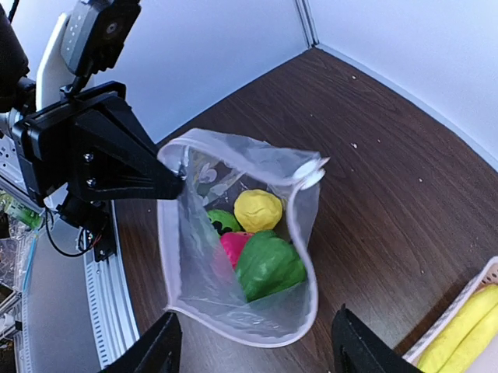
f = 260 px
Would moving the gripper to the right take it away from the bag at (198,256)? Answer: yes
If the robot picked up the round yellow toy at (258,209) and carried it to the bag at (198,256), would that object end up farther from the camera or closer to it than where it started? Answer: closer
